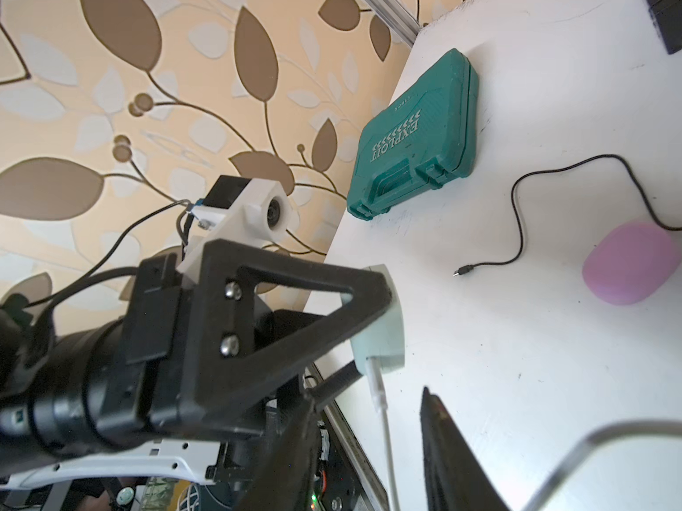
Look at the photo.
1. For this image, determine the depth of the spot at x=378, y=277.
12.6 cm
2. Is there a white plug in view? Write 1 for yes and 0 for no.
1
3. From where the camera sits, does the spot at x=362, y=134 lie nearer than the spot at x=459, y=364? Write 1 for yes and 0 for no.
0
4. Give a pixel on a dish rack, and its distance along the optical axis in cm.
no dish rack in this image
